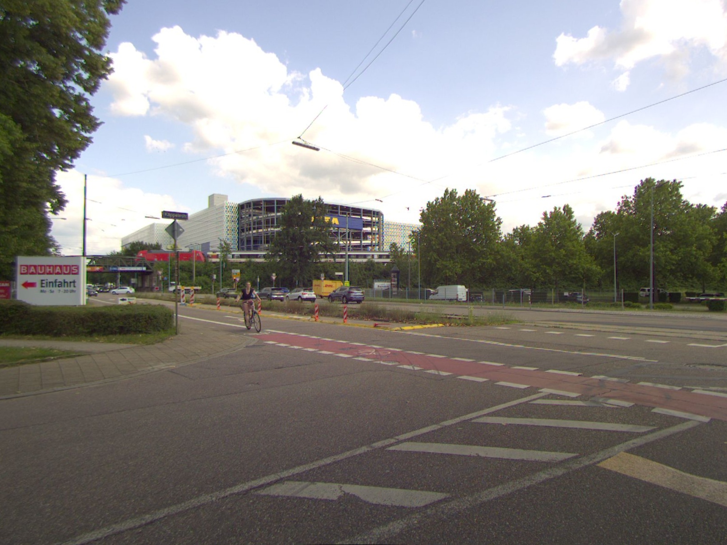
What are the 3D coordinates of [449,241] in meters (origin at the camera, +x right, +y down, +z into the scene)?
(12.00, -4.18, 62.76)

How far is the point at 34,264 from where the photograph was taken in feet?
61.4

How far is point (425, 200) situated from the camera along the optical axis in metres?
66.2

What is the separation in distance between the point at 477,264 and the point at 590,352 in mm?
59242

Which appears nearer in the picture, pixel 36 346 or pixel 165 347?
pixel 36 346

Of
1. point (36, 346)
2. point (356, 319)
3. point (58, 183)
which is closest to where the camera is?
point (36, 346)

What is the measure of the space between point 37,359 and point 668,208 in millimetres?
75078

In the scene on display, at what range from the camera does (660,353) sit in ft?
31.1

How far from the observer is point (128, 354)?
374 inches

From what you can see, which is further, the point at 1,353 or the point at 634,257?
the point at 634,257

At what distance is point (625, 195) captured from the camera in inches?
2715

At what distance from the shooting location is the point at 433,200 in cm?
6391

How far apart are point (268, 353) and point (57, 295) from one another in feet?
46.1

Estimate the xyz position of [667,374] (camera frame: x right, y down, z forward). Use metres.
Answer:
(4.95, 1.59, 7.35)

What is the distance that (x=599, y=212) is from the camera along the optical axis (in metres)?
78.7

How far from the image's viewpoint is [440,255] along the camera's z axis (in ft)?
207

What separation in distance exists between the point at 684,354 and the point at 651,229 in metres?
69.4

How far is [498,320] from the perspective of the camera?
18.0 meters

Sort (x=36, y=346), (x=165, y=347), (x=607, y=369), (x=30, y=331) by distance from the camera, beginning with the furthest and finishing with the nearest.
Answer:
(x=30, y=331) → (x=165, y=347) → (x=36, y=346) → (x=607, y=369)

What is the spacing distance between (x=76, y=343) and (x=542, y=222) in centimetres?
6486

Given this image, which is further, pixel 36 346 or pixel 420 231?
pixel 420 231

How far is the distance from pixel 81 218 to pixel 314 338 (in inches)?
1392

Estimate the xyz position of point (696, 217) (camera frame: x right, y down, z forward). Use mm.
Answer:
(55843, -8834, 75845)
